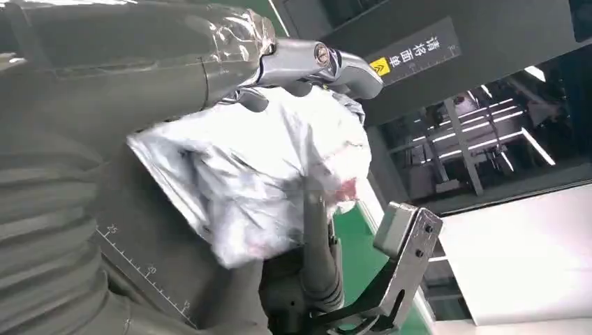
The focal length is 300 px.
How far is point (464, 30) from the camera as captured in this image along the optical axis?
33.9 centimetres

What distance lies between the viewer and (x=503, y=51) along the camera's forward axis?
343 millimetres

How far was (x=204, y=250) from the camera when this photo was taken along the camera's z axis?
1.018ft

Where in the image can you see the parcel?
[265, 175]

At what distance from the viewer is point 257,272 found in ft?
1.20

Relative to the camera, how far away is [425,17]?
34.4 cm

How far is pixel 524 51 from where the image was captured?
1.110 ft
